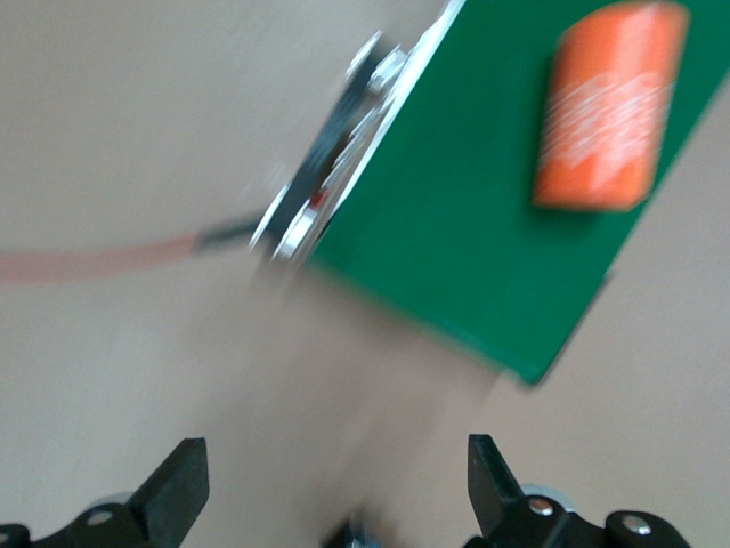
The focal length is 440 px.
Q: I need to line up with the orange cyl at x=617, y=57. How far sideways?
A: right: 12.4 centimeters
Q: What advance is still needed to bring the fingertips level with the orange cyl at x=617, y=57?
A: 5.0 centimeters
